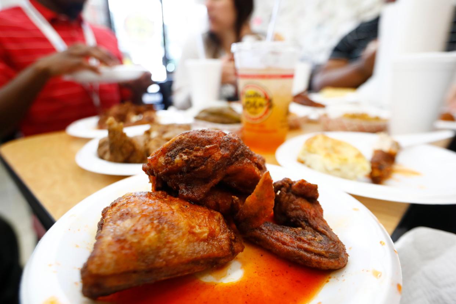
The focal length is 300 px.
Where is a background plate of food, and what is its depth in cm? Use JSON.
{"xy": [127, 118], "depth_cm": 58.3}
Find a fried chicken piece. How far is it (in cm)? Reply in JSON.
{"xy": [154, 242], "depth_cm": 19.1}
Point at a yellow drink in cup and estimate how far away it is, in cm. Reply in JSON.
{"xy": [264, 91], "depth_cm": 39.4}
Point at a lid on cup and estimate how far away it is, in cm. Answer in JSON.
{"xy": [265, 54], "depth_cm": 38.4}
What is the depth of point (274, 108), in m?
0.402
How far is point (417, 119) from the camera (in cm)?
50.5
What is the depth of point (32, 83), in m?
0.641
